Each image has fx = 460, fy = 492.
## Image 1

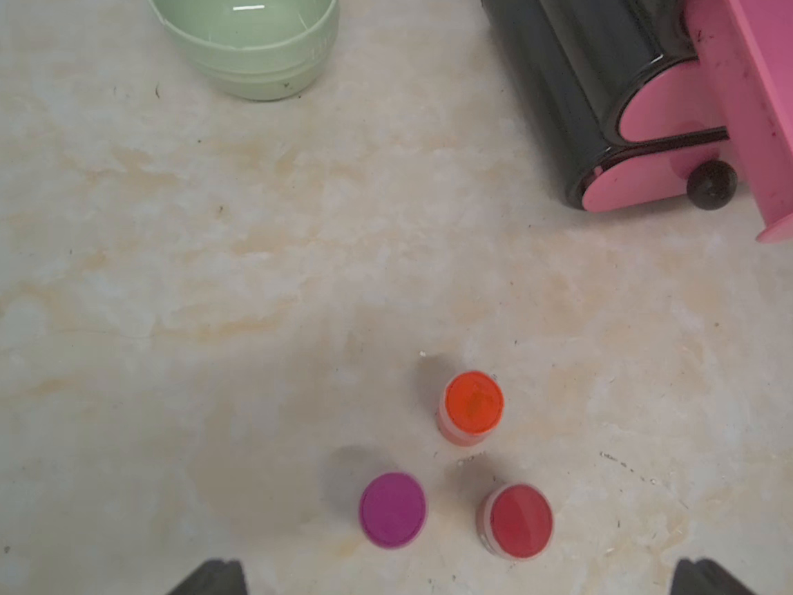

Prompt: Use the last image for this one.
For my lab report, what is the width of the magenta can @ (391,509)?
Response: I'd put it at 3.1 centimetres.

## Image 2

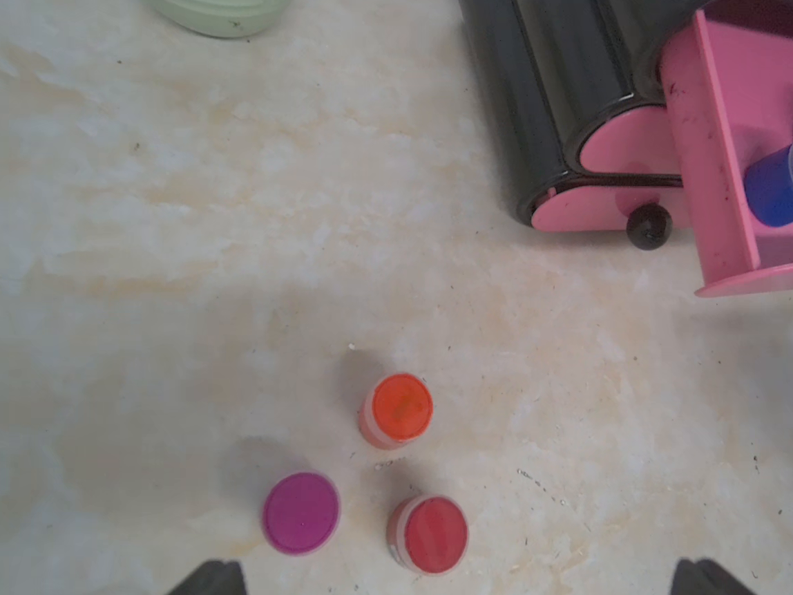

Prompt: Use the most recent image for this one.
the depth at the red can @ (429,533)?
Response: 20.9 centimetres.

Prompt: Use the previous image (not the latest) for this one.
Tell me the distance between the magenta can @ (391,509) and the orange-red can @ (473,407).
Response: Somewhere around 6.0 centimetres.

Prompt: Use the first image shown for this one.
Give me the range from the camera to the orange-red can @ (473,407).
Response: 23.4 centimetres or so.

